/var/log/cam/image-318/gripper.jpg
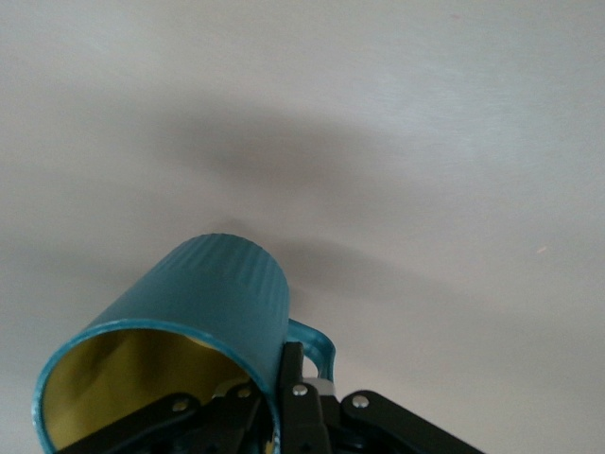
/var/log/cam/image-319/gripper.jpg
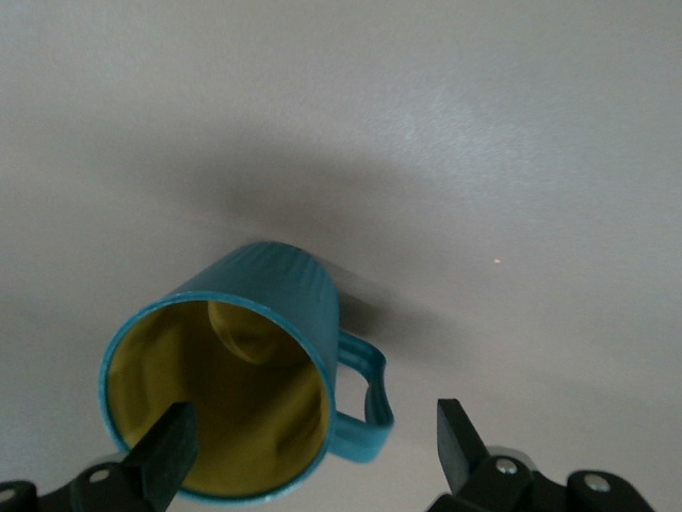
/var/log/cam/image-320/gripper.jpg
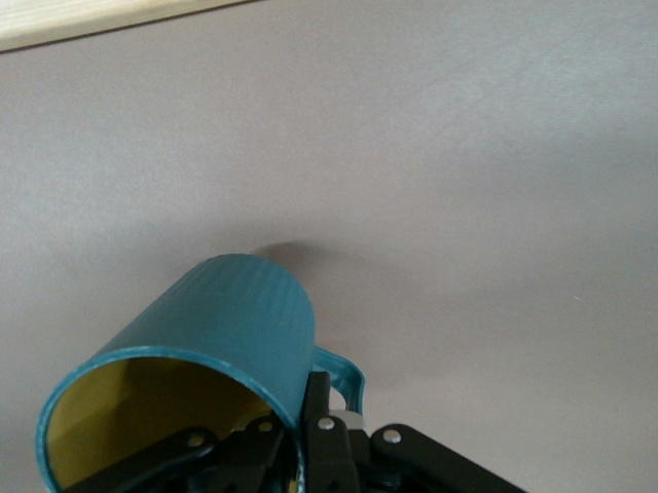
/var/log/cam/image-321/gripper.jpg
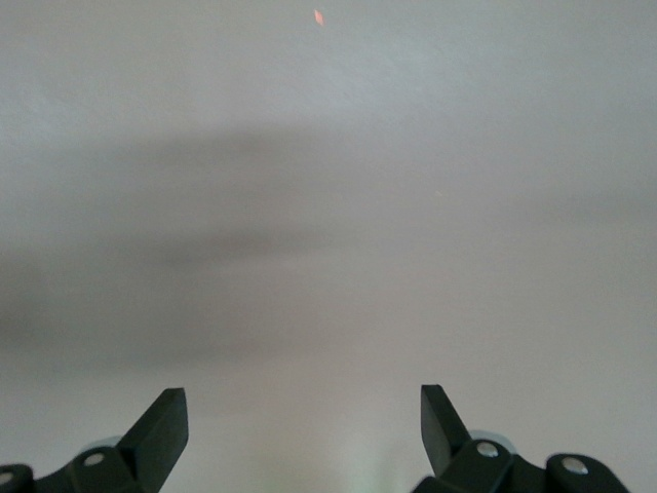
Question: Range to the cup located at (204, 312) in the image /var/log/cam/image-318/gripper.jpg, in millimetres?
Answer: 121 millimetres

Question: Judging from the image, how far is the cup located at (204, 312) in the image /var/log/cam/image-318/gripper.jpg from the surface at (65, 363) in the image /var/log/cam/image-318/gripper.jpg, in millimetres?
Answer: 58 millimetres

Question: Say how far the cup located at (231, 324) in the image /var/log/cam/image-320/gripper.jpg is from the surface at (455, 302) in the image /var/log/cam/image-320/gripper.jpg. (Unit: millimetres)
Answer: 147 millimetres

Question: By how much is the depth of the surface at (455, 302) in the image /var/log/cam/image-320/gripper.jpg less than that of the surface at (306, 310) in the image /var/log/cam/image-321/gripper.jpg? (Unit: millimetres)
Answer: 270 millimetres

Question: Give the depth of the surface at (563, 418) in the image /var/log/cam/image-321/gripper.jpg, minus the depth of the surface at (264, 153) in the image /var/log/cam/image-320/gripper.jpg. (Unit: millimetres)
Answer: 361 millimetres

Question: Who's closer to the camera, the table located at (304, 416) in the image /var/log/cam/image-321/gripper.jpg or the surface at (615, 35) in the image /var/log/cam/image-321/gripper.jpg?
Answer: the surface at (615, 35) in the image /var/log/cam/image-321/gripper.jpg

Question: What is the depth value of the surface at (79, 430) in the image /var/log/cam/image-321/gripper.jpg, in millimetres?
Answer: 545 millimetres

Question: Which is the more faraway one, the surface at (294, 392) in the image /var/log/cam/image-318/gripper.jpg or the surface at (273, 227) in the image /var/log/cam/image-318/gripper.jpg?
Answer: the surface at (273, 227) in the image /var/log/cam/image-318/gripper.jpg

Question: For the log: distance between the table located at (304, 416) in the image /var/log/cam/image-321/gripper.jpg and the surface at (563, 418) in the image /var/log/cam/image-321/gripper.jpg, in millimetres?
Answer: 381 millimetres

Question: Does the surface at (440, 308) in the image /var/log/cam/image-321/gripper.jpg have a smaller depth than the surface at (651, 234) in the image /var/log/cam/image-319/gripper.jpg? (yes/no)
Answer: no

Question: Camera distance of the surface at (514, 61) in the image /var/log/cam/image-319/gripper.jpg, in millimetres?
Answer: 191 millimetres

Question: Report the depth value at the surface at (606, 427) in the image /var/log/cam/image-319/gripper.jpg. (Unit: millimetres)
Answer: 232 millimetres

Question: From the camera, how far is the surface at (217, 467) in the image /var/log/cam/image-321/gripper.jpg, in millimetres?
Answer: 579 millimetres

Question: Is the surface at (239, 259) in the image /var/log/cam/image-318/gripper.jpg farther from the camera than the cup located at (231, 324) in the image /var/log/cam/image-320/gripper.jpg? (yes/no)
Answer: yes

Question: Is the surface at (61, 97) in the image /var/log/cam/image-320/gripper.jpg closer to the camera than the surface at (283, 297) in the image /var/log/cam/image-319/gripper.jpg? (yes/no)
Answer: no

